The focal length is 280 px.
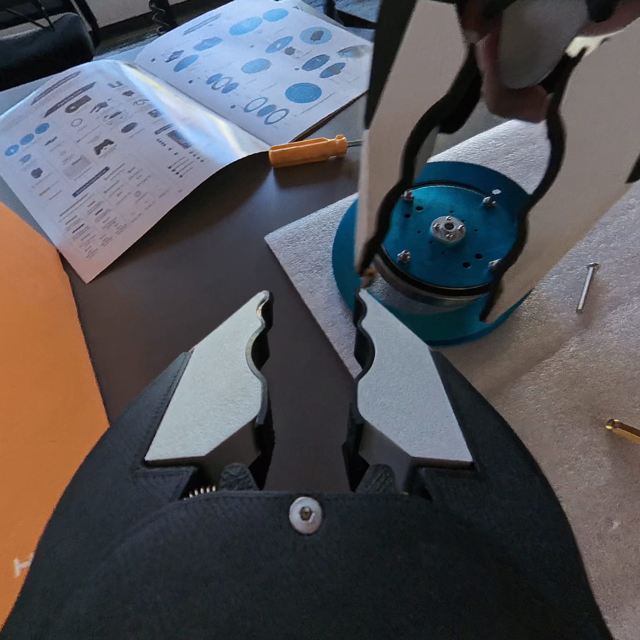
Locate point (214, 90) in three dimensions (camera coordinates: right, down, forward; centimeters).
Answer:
(-12.0, -26.1, 31.6)

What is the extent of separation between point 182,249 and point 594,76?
23.7 centimetres

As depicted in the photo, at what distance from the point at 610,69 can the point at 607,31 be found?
29mm

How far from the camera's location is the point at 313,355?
176 mm

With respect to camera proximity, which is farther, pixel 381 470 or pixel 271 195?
pixel 271 195

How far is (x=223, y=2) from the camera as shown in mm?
2278

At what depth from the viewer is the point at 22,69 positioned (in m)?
0.985

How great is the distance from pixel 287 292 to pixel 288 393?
0.070 m

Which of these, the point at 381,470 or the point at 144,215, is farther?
the point at 144,215

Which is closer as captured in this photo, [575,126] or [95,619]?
[95,619]

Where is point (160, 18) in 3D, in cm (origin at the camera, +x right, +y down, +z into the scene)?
(-52.6, -99.2, 91.2)

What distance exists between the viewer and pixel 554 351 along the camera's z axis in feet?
0.536

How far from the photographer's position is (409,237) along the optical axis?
0.577 feet

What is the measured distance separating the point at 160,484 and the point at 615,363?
0.716 ft

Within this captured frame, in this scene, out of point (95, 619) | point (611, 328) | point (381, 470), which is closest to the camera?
point (95, 619)

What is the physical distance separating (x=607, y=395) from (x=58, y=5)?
6.872 feet

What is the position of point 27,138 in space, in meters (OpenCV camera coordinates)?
(-0.304, -0.189, 0.285)

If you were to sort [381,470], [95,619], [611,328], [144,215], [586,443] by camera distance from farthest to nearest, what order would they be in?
[144,215], [611,328], [586,443], [381,470], [95,619]

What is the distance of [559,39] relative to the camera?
101 mm

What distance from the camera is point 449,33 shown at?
97 mm

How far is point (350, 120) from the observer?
0.933 feet

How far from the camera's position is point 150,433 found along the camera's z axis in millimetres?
68
